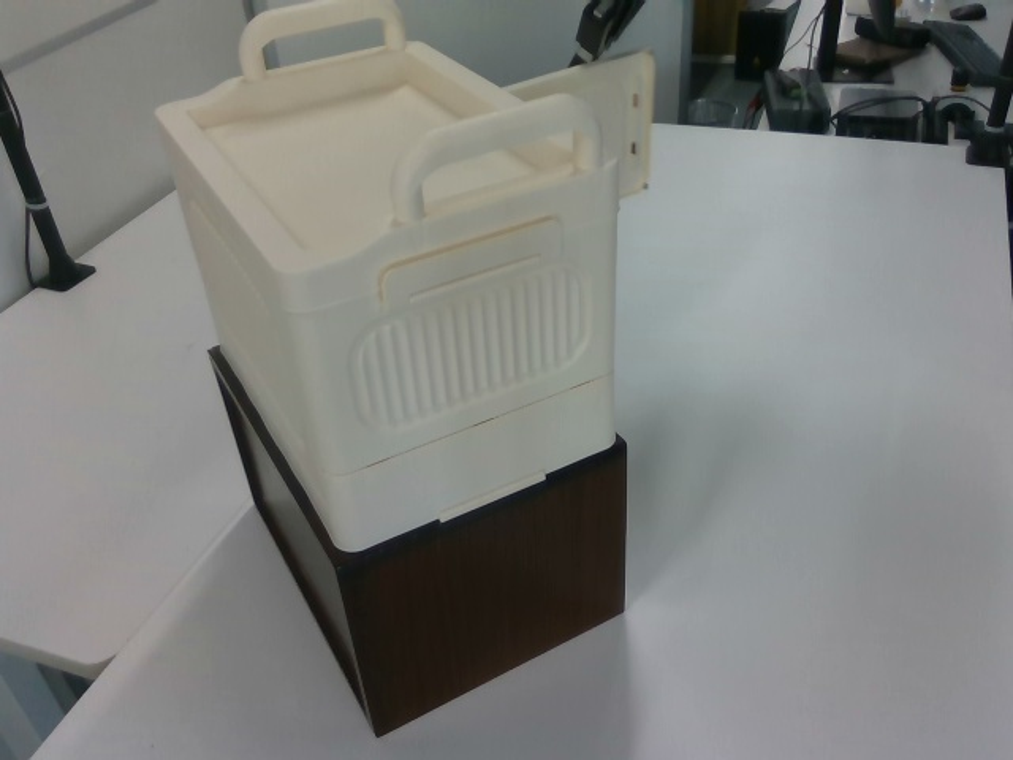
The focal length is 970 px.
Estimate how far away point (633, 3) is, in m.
0.948
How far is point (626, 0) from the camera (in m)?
0.939
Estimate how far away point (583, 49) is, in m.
0.998
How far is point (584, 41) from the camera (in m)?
0.975
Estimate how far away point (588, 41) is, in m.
0.974
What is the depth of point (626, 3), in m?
0.947
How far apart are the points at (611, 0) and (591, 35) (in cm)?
3.9
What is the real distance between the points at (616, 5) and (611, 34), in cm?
4.3
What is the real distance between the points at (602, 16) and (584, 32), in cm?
3.3
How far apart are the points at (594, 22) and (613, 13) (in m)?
0.028
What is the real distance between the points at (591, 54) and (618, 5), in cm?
7.1
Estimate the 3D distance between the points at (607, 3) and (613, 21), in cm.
3.2
